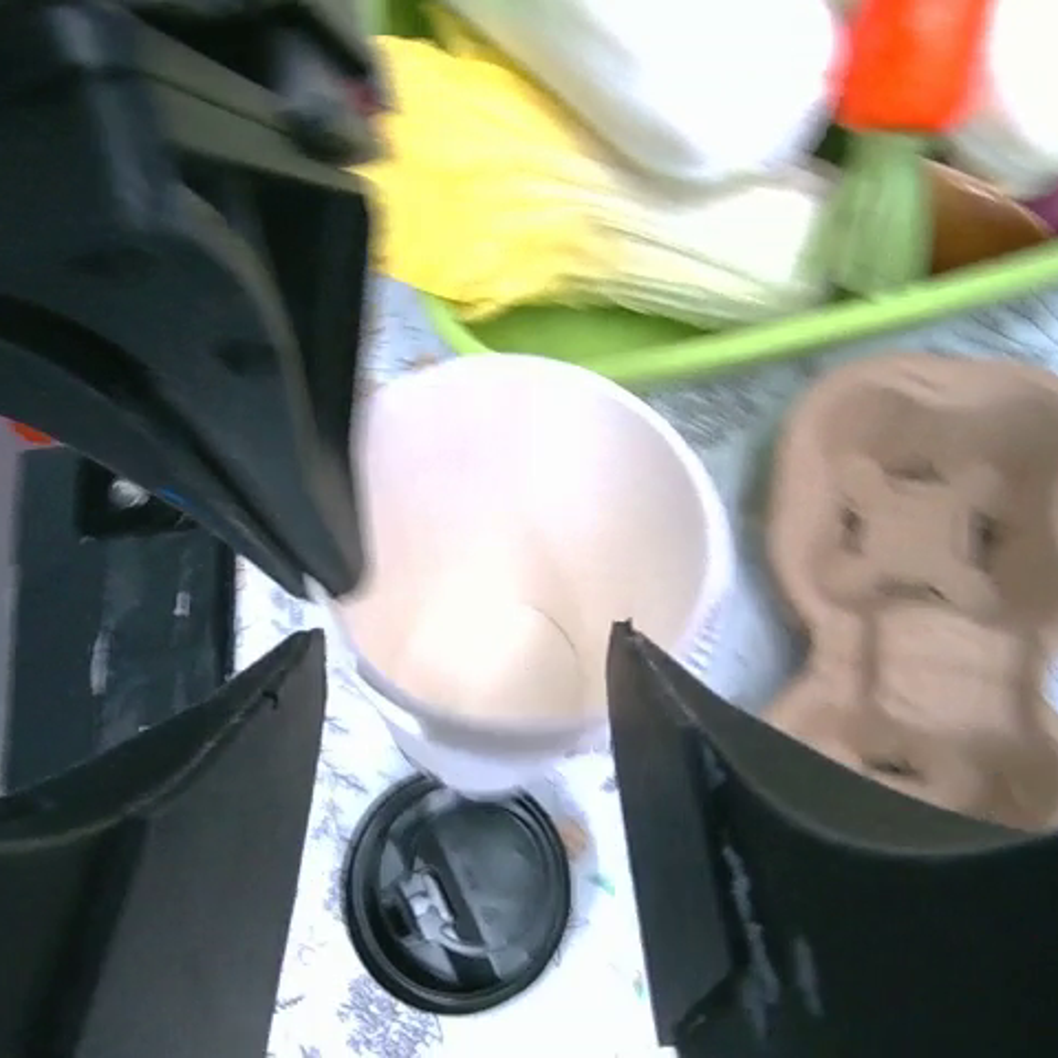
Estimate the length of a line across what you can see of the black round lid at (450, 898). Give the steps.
True span: about 9.1 cm
Endpoints: (345, 878), (568, 921)
Span in pixels = sqrt((568 - 345)^2 + (921 - 878)^2) = 227 px
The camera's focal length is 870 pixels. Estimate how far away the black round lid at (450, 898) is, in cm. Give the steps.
Depth = focal length * true span / span in pixels = 870 * 9.1 / 227 = 34.9 cm
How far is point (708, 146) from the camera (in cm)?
26.6
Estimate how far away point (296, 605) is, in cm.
41.2
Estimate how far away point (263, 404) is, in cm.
12.3
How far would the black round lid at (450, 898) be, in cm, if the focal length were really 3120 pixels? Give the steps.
Depth = focal length * true span / span in pixels = 3120 * 9.1 / 227 = 125.1 cm
